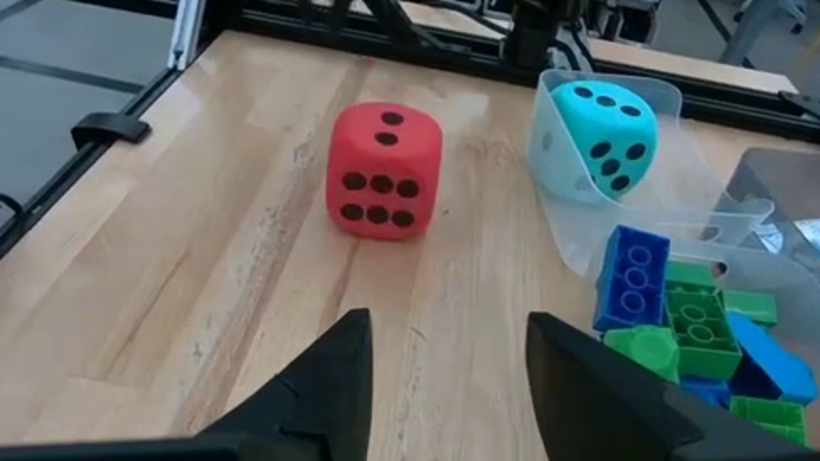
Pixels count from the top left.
For the red block at (384, 167), the stationary target, which direction must the cyan dotted cube at (612, 125) be moved horizontally in the image?
[A] right
[B] left
=> B
Which horizontal direction does the small green block at (645, 344) take toward the red block at (384, 167) in this image, right or left?
[A] left
[B] right
=> A
Is the cyan dotted cube at (612, 125) farther from or closer to the camera than the small green block at (645, 344)? State which.
[A] farther
[B] closer
=> A
Is the red block at (384, 167) narrow enough to fit between gripper fingers that open to 5 cm?
[A] Yes
[B] No
=> B
Is the cyan dotted cube at (612, 125) narrow enough for fingers limited to a 5 cm opening?
[A] No
[B] Yes
=> A
Which vertical direction in the frame gets the small green block at (645, 344) over to the red block at (384, 167)?
[A] down
[B] up
=> B
Imagine the robot picked up the small green block at (645, 344) and placed it at the red block at (384, 167). Would it have moved the object closer to the camera or farther from the camera?
[A] farther
[B] closer
=> A
Which direction on screen, down or up, brings the cyan dotted cube at (612, 125) to the small green block at (645, 344)?
[A] down
[B] up
=> A
